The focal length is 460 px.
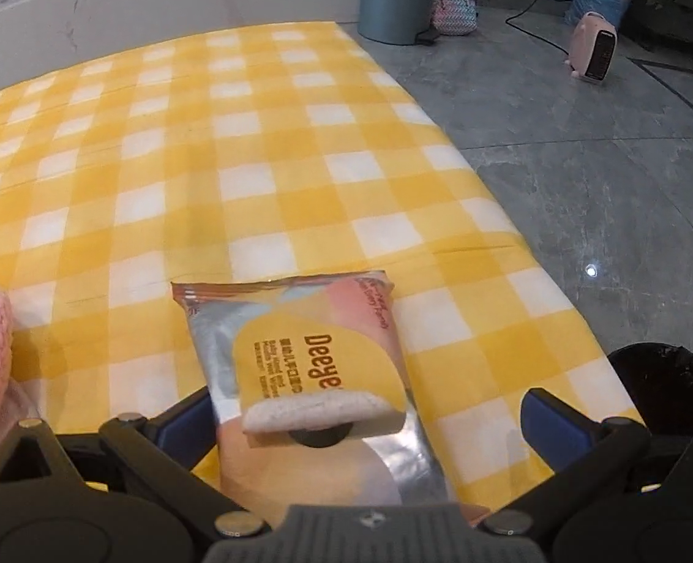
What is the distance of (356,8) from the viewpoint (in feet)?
4.731

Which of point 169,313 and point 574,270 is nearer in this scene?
point 169,313

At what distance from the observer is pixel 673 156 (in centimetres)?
111.6

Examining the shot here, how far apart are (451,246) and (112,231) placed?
6.64 inches

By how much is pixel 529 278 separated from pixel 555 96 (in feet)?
4.324

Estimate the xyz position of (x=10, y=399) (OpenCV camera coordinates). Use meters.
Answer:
(-0.138, 0.047, 0.146)

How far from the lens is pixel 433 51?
1375mm

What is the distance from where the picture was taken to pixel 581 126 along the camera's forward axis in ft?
3.759

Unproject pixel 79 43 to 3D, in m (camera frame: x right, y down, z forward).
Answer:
(-0.905, -0.789, 1.193)

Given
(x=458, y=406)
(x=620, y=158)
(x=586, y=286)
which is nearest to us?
(x=458, y=406)

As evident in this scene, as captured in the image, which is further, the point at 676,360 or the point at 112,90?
the point at 676,360

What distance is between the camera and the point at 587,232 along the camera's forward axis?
855mm

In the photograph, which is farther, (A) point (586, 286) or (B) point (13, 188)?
(A) point (586, 286)

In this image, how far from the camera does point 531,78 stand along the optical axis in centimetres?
132.4

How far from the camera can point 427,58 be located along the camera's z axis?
1.330 m

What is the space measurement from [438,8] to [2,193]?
1.566m

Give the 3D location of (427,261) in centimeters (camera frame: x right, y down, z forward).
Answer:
(3.7, -0.9, 20.9)

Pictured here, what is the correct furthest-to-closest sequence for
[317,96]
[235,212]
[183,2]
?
1. [183,2]
2. [317,96]
3. [235,212]

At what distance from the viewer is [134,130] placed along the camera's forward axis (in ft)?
0.874

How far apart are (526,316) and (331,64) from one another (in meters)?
0.251

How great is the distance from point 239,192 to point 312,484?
171 mm

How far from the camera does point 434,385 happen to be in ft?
0.557
